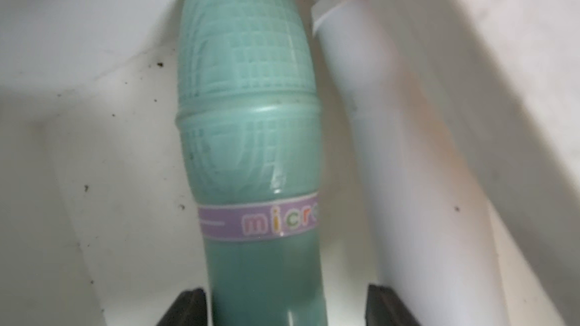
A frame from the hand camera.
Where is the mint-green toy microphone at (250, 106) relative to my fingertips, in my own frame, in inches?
left: 0.3 inches, up: 2.0 inches and forward: 0.6 inches

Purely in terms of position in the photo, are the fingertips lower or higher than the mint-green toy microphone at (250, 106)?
lower

